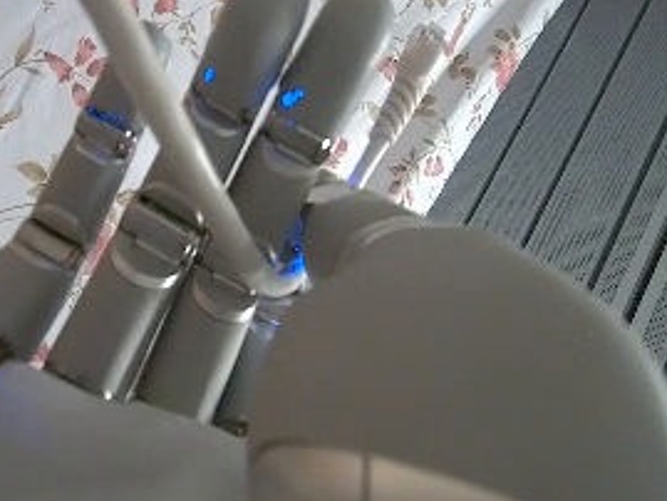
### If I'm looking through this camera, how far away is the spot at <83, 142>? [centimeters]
The depth is 11.3 centimeters.

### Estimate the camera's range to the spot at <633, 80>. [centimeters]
Close to 189.0 centimeters.

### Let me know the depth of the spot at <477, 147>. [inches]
Estimated at 81.3 inches.

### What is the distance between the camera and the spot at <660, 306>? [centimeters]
Depth: 139.6 centimeters.

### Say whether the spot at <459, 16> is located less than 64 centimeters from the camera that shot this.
no

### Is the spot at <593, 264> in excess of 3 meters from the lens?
no

